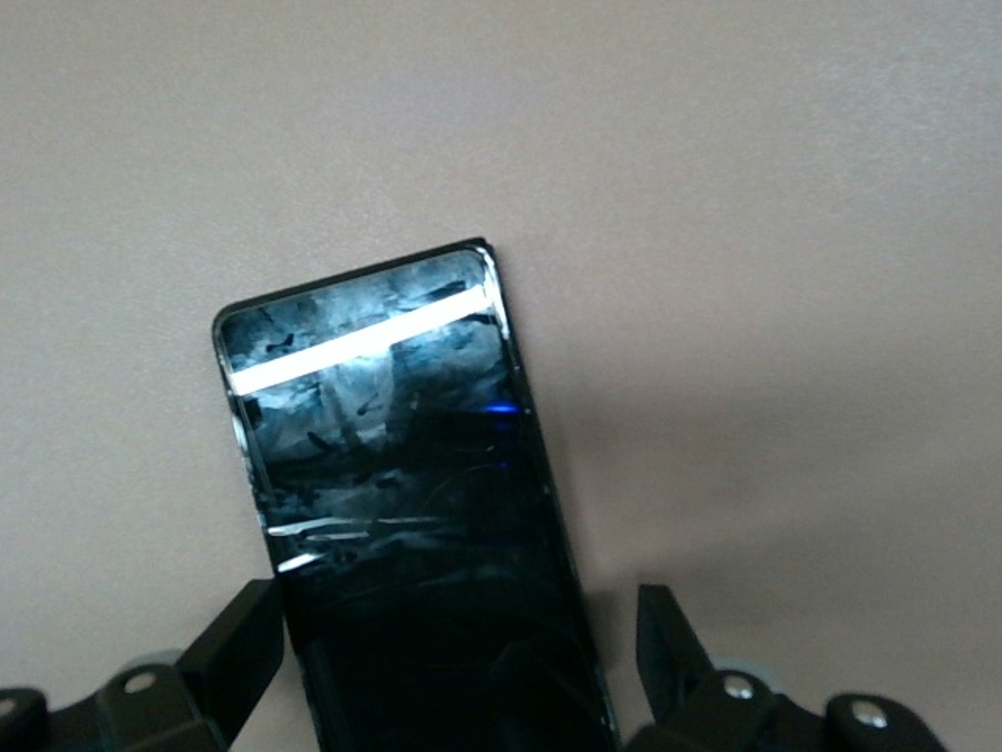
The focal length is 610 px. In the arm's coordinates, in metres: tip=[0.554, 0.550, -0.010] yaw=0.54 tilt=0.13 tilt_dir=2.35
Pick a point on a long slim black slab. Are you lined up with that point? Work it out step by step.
Long slim black slab: pixel (407, 517)
Going straight down, the gripper lands at: (465, 599)
Error right in the picture ≈ -0.012 m
Error up in the picture ≈ 0.026 m
Picture right, in the arm's axes = (cos(yaw), sin(yaw)) = (cos(0.54), sin(0.54)) = (0.858, 0.514)
Picture up, in the arm's axes = (-sin(yaw), cos(yaw)) = (-0.514, 0.858)
Move = error right × picture right + error up × picture up = -0.012 × (0.858, 0.514) + 0.026 × (-0.514, 0.858) = (-0.024, 0.016) m
New position = tip + move = (0.554, 0.550) + (-0.024, 0.016) = (0.530, 0.566) m
Length of the move = √((-0.024)² + 0.016²) = 0.029 m
Lined up (within 0.02 m)? 0.029 ≥ 0.02, so no
